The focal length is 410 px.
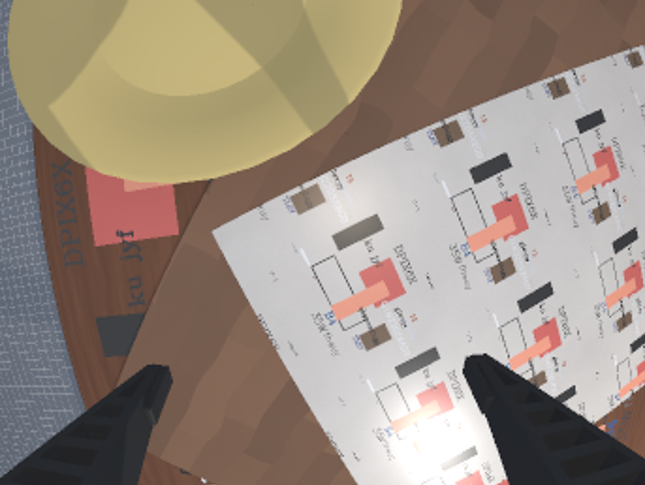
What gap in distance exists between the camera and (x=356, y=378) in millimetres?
191

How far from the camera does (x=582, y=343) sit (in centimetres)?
19.9

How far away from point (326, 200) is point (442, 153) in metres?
0.058

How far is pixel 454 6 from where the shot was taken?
0.171 meters

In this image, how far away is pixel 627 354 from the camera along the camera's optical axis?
20.4cm

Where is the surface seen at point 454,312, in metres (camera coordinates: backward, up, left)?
(-0.190, -0.034, -0.064)

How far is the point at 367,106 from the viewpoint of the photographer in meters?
0.175

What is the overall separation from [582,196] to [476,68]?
0.285ft

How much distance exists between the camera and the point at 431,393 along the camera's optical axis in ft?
0.640

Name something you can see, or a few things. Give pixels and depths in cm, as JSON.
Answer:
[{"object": "plate", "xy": [200, 34], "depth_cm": 16.2}]

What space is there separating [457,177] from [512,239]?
4.2cm

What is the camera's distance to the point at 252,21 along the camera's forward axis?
16.3cm

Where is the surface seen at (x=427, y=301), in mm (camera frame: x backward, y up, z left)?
(-188, -28, -50)

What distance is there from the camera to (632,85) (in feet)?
0.597
